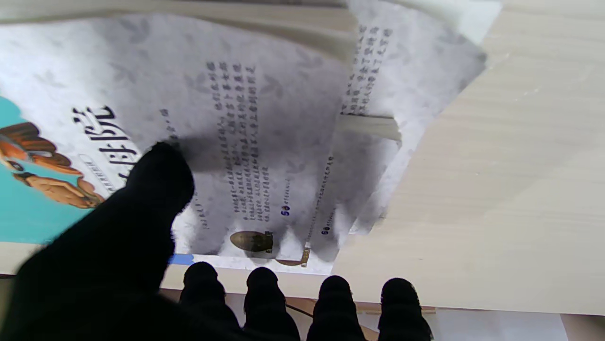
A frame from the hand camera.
**distance from camera to the spot at pixel (x=469, y=231) in millimetres? Just the number.**
186

**what depth is the spot at pixel (x=338, y=28) at
Give it in millimetres. Just the number.**
83

**Determine whether the spot at pixel (x=113, y=16) or the spot at pixel (x=547, y=157) is closer to the camera.**
spot at pixel (x=113, y=16)

**Give me the range from the camera to the spot at pixel (x=346, y=45). Give it in millimetres. Just the number.**
87

**Please compute the straight-line distance between the spot at pixel (x=338, y=28) and the spot at pixel (x=469, y=231). Give it in millimetres. Just the number.**
177

**At what distance from the camera does the spot at pixel (x=422, y=130) appear in millimetres? Just the number.**
115

**Between the spot at pixel (x=428, y=205) and the spot at pixel (x=113, y=16), how far is it in millimetres? Just the number.**
179

**How far is the spot at pixel (x=422, y=130) to the spot at pixel (x=346, y=45) in millimetres? Just the number.**
54

